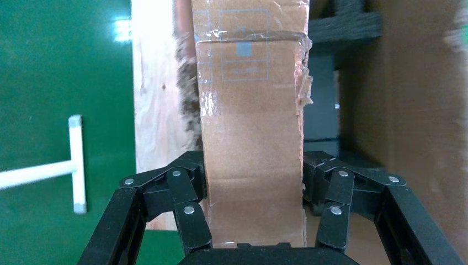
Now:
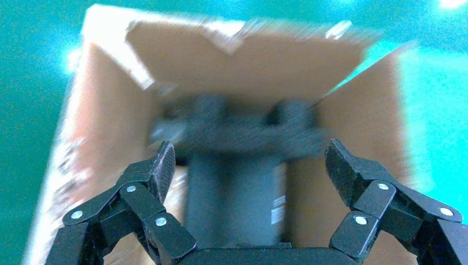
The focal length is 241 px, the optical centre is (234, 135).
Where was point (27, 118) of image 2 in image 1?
[123, 64]
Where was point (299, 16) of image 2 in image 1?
out of view
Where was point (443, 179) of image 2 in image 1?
out of view
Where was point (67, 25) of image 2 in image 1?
out of view
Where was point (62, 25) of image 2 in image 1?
out of view
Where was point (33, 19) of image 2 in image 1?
out of view
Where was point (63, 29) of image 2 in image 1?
out of view
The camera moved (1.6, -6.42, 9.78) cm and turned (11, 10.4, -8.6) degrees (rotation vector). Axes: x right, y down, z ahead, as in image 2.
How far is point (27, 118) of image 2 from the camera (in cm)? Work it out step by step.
Same point in image 1: (123, 64)
Lens distortion: small
With the camera's turn undone = (123, 64) rotated by (-11, -10.4, 8.6) degrees = (81, 88)
Parallax in x = 81 - 27 = 54 px
Pixels from centre = 81 - 234 = -153 px
Depth = (focal length × move right - pixels from centre × move ahead) / parallax = (241 × 1.6 - (-153) × 9.78) / 54 = (385.6 - (-1496.34)) / 54 = 1881.94 / 54 = 34.9 cm
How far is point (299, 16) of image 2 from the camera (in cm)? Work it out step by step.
Same point in image 1: out of view, so can't triangulate
Depth by eye ≈ 37.3 cm
